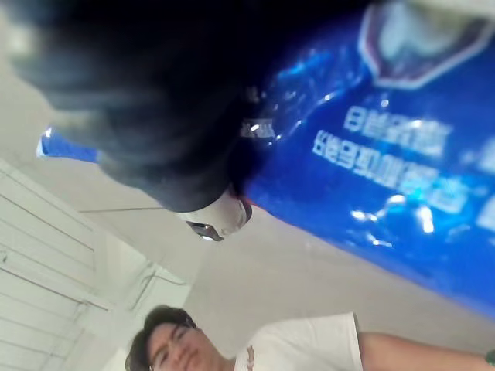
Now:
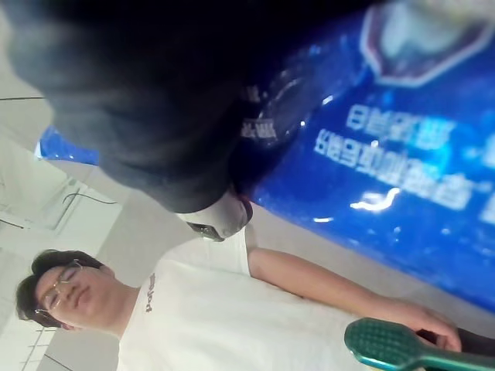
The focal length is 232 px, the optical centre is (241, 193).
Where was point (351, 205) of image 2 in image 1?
moved
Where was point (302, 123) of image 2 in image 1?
moved
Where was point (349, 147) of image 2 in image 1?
moved
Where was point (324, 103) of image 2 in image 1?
moved
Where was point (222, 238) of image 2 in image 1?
on the gripper
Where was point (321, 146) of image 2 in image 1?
moved
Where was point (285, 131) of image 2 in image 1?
moved
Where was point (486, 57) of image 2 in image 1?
on the gripper
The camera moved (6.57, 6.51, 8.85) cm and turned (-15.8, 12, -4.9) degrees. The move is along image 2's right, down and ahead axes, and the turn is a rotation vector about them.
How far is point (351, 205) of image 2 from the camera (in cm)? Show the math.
Same point in image 1: it moved, so can't triangulate
Depth by eye ≈ 8.4 cm
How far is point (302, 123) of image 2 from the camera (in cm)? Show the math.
Same point in image 1: it moved, so can't triangulate
Depth by eye ≈ 8.9 cm
